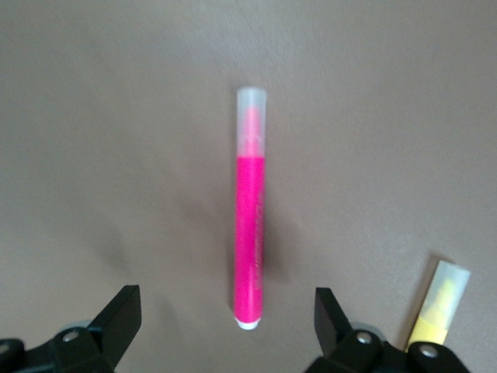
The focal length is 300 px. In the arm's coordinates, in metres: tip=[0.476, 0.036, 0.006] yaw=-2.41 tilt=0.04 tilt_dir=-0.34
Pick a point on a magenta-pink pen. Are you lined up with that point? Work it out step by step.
Magenta-pink pen: pixel (250, 242)
Where the gripper would land: (231, 290)
Error right in the picture: about 0.011 m
Error up in the picture: about 0.029 m
Picture right, in the arm's axes = (cos(yaw), sin(yaw)) = (cos(-2.41), sin(-2.41)) = (-0.744, -0.668)
Picture up, in the arm's axes = (-sin(yaw), cos(yaw)) = (0.668, -0.744)
Move = error right * picture right + error up * picture up = 0.011 * (-0.744, -0.668) + 0.029 * (0.668, -0.744) = (0.011, -0.029) m
Goal = tip + move = (0.476, 0.036) + (0.011, -0.029) = (0.487, 0.007) m
Distance to move = sqrt(0.011^2 + (-0.029)^2) = 0.031 m
Lined up (within 0.02 m)? 0.031 >= 0.02, so no
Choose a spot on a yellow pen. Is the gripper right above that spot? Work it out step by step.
Yellow pen: pixel (439, 304)
Where the gripper would land: (231, 290)
Error right in the picture: about 0.117 m
Error up in the picture: about -0.009 m
Picture right, in the arm's axes = (cos(yaw), sin(yaw)) = (cos(-2.41), sin(-2.41)) = (-0.744, -0.668)
Picture up, in the arm's axes = (-sin(yaw), cos(yaw)) = (0.668, -0.744)
Move = error right * picture right + error up * picture up = 0.117 * (-0.744, -0.668) + (-0.009) * (0.668, -0.744) = (-0.093, -0.071) m
Goal = tip + move = (0.476, 0.036) + (-0.093, -0.071) = (0.383, -0.035) m
Distance to move = sqrt((-0.093)^2 + (-0.071)^2) = 0.117 m
Lined up (within 0.02 m)? 0.117 >= 0.02, so no
